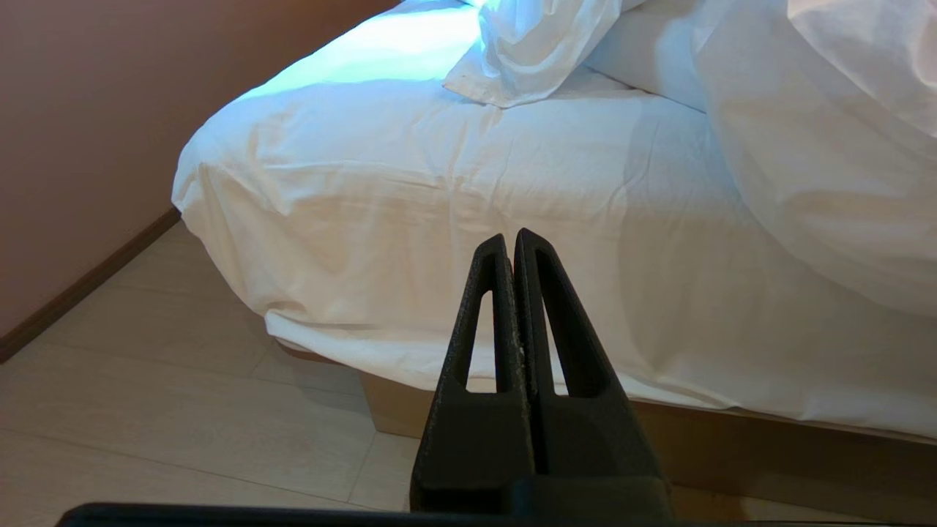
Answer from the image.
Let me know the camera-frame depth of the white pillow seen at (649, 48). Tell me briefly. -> Around 0.503 m.
